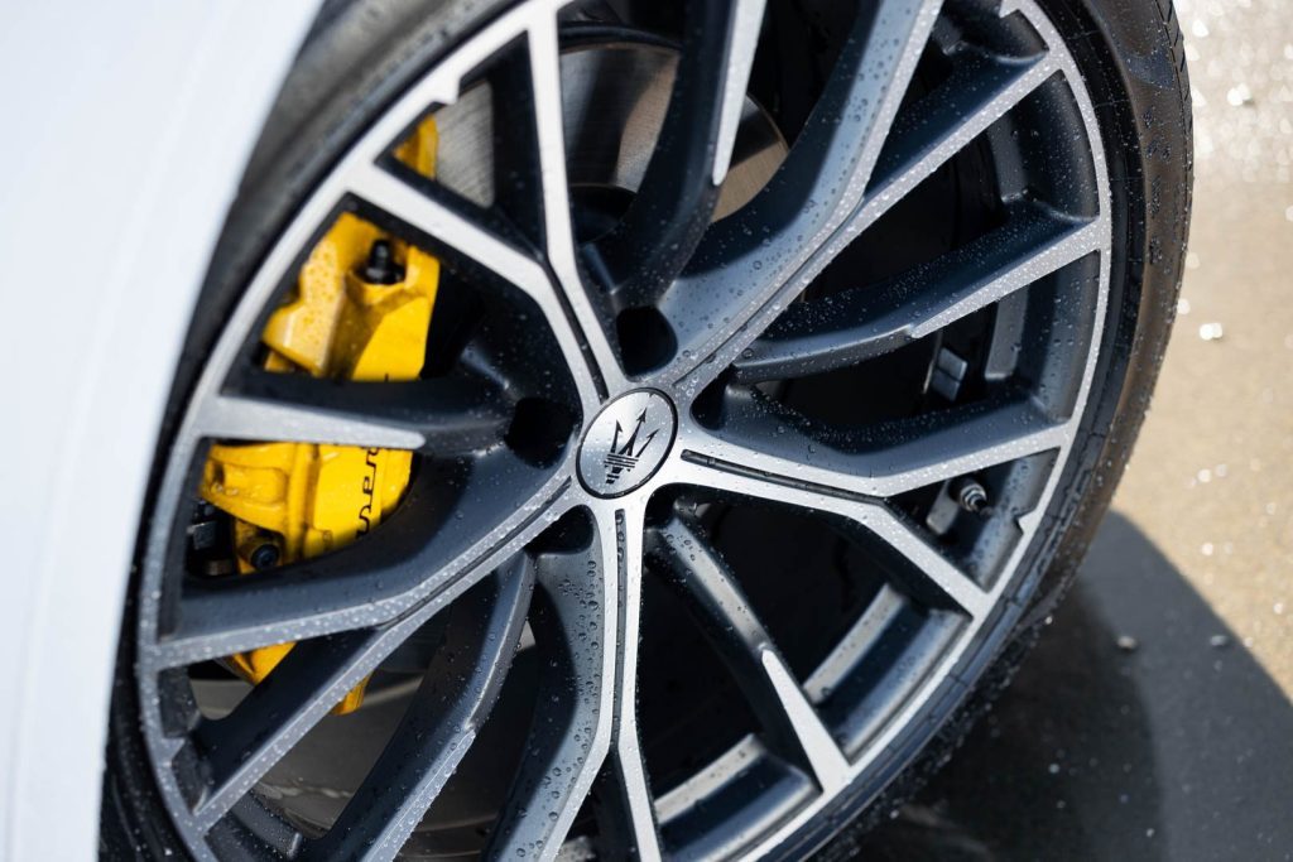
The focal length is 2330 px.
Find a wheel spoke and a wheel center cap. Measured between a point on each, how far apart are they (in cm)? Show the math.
Wheel spoke: at (368, 571), depth ≈ 110.7 cm
Wheel center cap: at (628, 442), depth ≈ 115.6 cm
Offset in the image plane ≈ 13.7 cm
Depth offset = 115.6 - 110.7 = 4.9 cm
Distance = √(offset in the image plane² + depth offset²) = √(13.7² + 4.9²) = 14.5 cm
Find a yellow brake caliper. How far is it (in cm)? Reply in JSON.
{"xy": [330, 340], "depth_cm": 108.0}
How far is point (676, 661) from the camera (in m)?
1.449
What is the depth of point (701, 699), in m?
1.452
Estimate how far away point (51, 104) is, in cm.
91.1
